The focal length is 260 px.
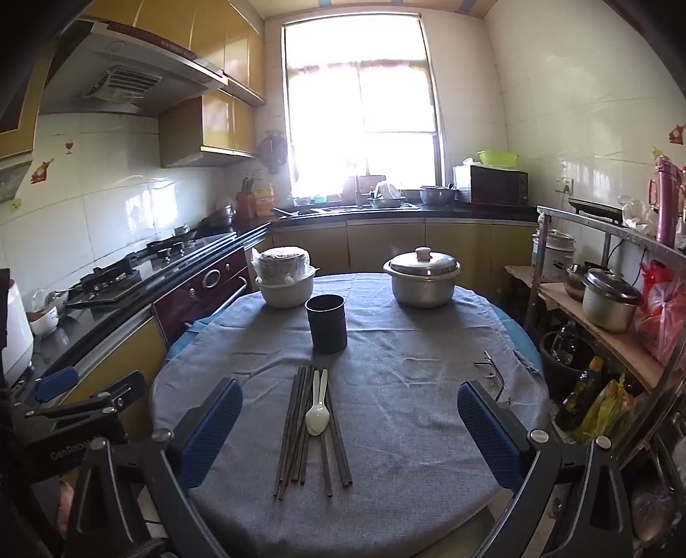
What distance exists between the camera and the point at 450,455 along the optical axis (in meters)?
0.296

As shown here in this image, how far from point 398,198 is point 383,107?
0.825 m

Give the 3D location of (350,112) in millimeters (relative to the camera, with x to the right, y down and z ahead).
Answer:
(26, -1432, 1615)

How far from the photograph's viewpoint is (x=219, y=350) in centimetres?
57.6

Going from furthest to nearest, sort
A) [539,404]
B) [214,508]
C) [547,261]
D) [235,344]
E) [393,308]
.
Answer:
[547,261], [393,308], [235,344], [539,404], [214,508]

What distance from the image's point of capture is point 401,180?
1.849m

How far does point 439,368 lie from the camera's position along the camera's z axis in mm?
469

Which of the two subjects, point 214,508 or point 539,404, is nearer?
point 214,508

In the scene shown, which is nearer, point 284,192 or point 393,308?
point 393,308

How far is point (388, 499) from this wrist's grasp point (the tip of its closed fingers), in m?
0.242

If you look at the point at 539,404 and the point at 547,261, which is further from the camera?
the point at 547,261

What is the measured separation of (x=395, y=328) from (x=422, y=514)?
0.433 meters

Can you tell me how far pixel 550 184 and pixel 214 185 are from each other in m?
2.327

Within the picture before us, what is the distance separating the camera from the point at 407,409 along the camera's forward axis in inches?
15.28

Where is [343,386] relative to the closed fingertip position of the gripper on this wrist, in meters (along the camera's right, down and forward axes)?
(-0.008, 0.113, 0.324)

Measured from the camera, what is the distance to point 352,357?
1.728ft

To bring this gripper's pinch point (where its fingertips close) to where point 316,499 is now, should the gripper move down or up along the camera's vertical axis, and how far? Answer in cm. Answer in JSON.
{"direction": "down", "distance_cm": 20.8}

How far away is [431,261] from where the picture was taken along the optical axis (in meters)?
0.662

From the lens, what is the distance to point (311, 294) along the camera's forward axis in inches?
31.46

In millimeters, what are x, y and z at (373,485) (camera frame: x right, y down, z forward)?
(33, 231, 273)

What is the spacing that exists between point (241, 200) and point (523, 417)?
2016mm

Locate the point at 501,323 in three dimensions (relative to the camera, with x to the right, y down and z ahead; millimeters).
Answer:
(387, 53, 579)

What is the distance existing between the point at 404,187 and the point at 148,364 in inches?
77.17

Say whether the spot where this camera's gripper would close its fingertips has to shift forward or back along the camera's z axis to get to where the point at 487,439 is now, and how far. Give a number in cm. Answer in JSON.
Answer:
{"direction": "back", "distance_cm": 4.9}

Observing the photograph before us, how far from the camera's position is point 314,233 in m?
1.417

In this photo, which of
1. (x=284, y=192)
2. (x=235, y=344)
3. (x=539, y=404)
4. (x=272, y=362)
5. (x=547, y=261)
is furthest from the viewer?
(x=284, y=192)

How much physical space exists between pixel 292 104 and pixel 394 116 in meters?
0.794
